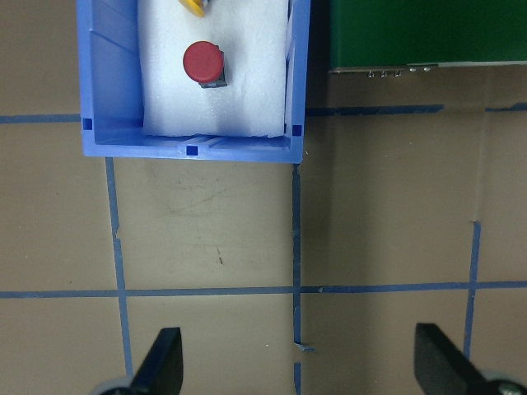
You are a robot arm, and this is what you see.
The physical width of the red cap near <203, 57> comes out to 3.7 cm.
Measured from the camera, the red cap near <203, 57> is 35.9 cm away.
